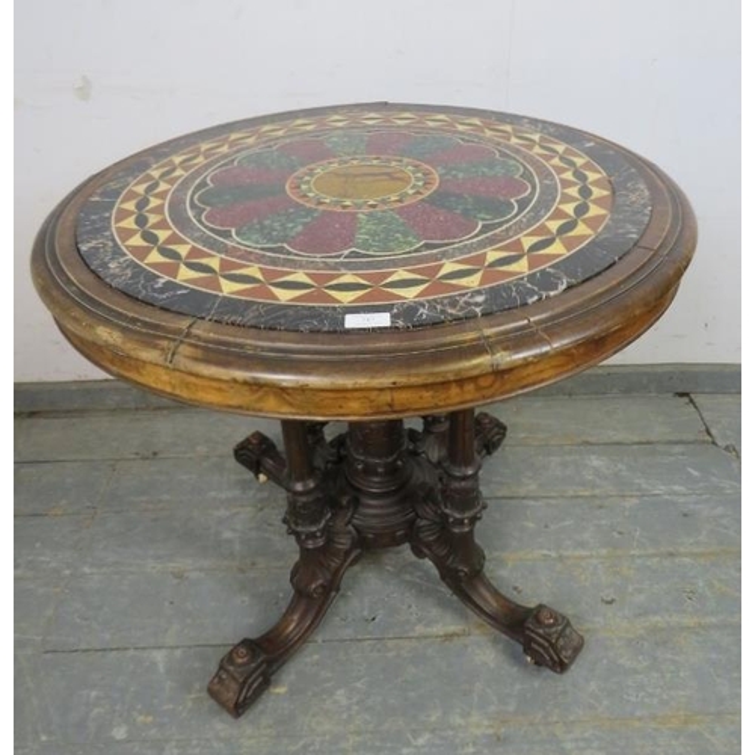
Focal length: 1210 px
Please estimate the real-world length of the circular marble inlay located at (363, 216), taking its longest visible dimension.
Answer:
The physical length of the circular marble inlay located at (363, 216) comes to roughly 0.57 meters.
How far away does the circular marble inlay located at (363, 216) sit from the point where this was shot?
Answer:
The circular marble inlay located at (363, 216) is at a depth of 1.21 meters.
